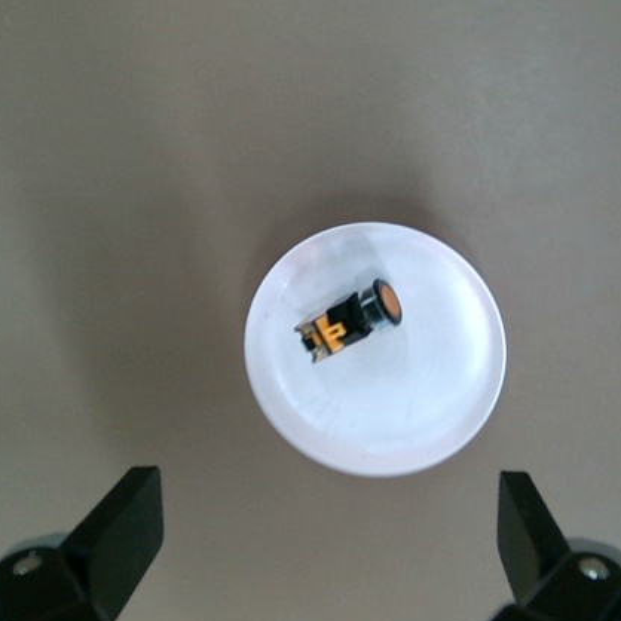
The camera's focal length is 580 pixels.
The lateral offset of the plate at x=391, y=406 from the gripper fingertips is 3 cm right.
Moving straight along its axis, the tool tip reaches the level of the plate after 25 cm.
